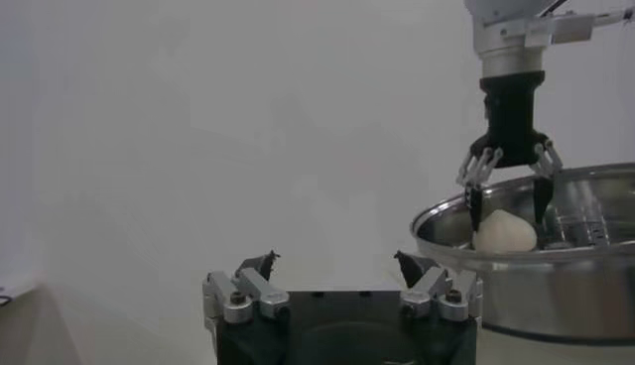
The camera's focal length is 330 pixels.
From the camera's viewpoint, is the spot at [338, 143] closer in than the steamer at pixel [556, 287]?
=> No.
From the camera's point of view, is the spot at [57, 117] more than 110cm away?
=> No.
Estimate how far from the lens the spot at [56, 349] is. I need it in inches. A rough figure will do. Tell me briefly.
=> The estimated depth of the spot at [56, 349] from the camera is 24in.
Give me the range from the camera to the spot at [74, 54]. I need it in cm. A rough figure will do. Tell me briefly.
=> The camera sees the spot at [74, 54] at a depth of 57cm.
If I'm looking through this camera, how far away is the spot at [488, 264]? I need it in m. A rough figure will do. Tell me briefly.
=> The spot at [488, 264] has a depth from the camera of 0.28m.
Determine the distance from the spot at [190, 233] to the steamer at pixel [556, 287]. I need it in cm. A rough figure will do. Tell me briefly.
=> The straight-line distance between the spot at [190, 233] and the steamer at pixel [556, 287] is 57cm.
